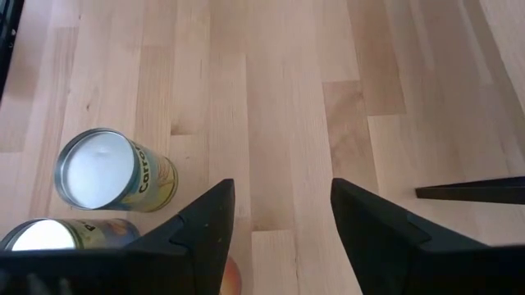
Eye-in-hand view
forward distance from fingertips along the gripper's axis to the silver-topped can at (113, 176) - 0.10 m
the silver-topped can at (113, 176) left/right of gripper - Left
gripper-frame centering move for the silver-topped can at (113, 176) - 0.13 m to the left, then 0.04 m down
